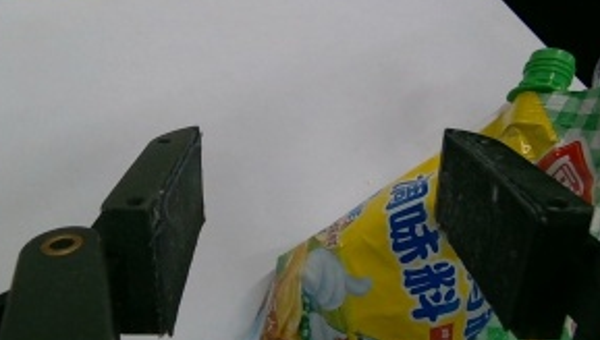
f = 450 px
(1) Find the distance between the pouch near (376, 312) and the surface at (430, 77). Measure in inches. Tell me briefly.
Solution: Best guess: 12.3 inches.
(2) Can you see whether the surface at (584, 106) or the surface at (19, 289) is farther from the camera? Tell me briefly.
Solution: Farther: the surface at (584, 106)
